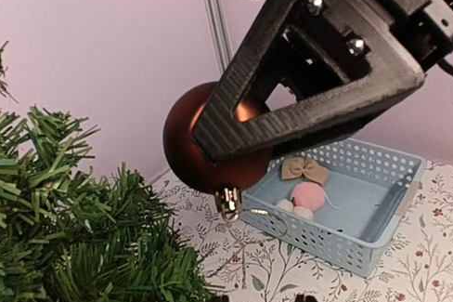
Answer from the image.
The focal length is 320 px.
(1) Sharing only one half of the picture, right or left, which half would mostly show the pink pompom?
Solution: right
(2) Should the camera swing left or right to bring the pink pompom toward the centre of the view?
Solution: right
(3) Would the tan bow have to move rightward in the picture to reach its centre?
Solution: no
